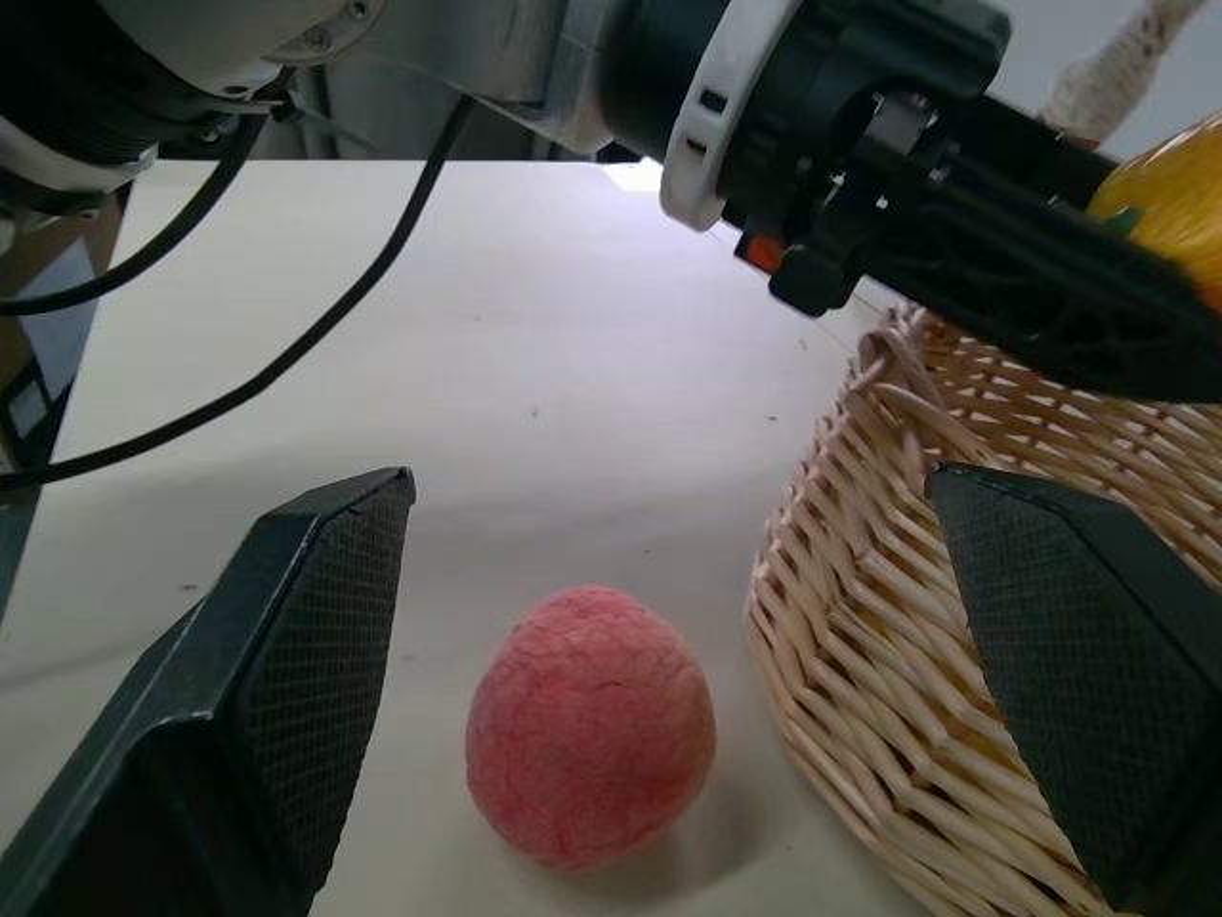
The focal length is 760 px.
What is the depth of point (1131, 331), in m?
0.12
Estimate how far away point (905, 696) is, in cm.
16.5
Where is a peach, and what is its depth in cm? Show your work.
Pixel: (589, 726)
Endpoints: (518, 847), (663, 620)
Apparent span = sqrt((663 - 518)^2 + (847 - 620)^2) = 269 px
True span ≈ 5.9 cm
Depth = focal length * true span / apparent span = 760 * 5.9 / 269 = 16.7 cm
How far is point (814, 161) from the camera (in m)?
0.14
